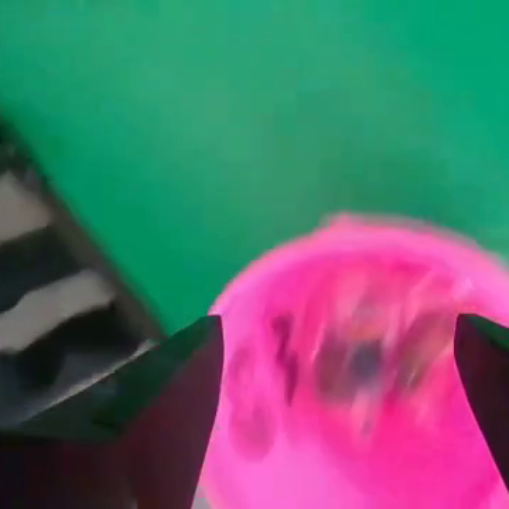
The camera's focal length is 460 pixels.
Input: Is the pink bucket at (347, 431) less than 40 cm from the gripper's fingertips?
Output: Yes.
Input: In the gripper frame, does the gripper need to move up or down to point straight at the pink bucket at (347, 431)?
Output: Down.
